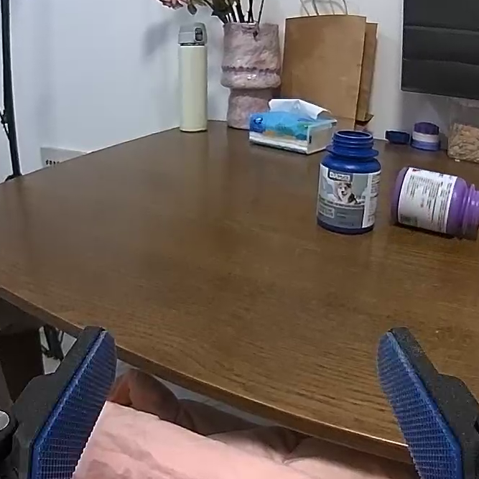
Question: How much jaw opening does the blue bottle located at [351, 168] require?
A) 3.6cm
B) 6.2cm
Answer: B) 6.2cm

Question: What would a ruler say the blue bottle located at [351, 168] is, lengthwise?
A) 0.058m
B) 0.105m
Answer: B) 0.105m

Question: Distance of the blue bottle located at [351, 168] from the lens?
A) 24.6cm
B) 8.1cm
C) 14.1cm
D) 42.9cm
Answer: D) 42.9cm

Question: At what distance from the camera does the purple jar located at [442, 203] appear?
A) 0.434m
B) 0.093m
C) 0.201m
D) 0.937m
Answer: A) 0.434m

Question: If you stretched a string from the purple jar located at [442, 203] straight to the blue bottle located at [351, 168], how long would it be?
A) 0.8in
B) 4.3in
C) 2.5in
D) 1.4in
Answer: B) 4.3in

